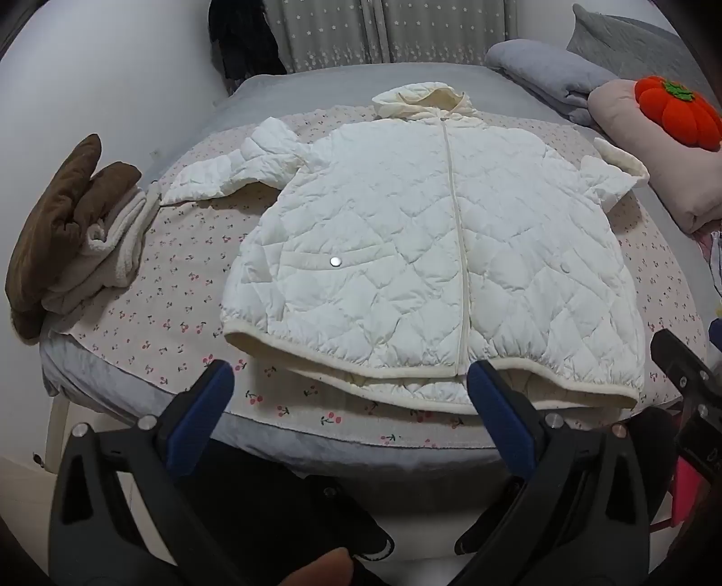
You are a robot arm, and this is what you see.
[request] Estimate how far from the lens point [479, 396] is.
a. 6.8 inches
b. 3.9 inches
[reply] b. 3.9 inches
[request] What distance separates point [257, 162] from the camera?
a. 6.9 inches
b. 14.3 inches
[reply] b. 14.3 inches
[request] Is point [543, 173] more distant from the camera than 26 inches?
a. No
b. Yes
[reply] a. No
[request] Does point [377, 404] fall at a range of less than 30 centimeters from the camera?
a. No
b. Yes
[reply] b. Yes
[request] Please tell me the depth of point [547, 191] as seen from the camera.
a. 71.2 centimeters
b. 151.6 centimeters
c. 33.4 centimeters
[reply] c. 33.4 centimeters
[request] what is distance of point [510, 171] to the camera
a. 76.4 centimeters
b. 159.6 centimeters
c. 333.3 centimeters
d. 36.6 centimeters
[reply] d. 36.6 centimeters
